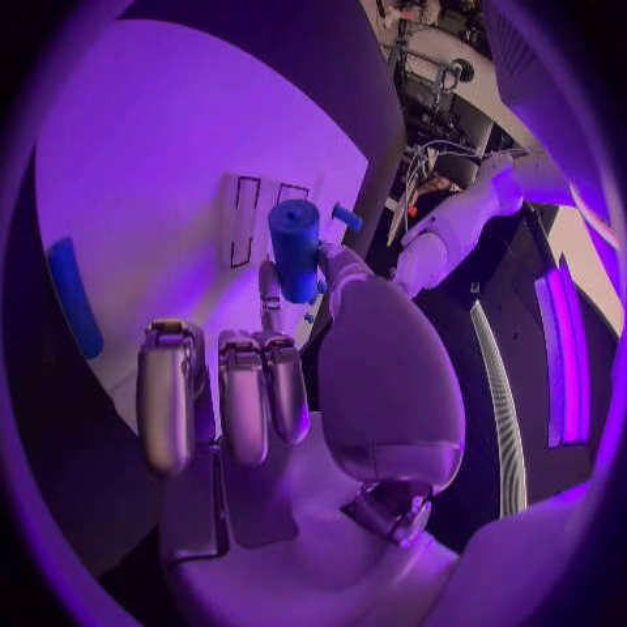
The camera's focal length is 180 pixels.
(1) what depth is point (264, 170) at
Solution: 119 millimeters
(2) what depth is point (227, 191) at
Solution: 101 millimeters
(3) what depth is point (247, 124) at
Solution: 87 millimeters
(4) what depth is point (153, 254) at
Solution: 78 millimeters
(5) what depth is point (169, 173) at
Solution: 65 millimeters
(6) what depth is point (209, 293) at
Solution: 131 millimeters
